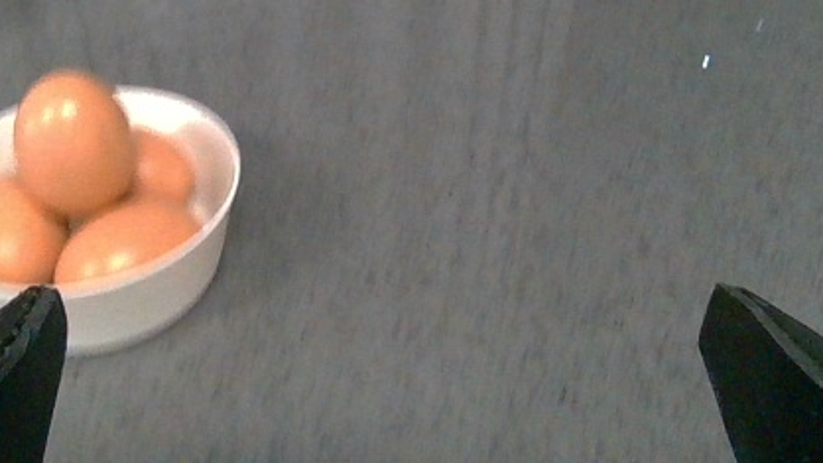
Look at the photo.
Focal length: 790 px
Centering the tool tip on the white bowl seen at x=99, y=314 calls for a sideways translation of 7.8 cm to the left.
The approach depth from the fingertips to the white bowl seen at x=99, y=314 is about 12.0 cm.
